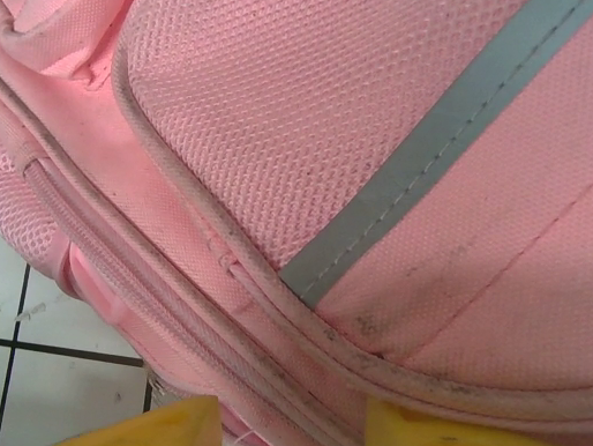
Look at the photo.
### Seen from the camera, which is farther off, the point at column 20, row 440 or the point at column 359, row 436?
The point at column 20, row 440.

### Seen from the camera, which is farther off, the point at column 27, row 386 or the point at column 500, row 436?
The point at column 27, row 386.

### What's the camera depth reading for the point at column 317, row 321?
8.4 cm.

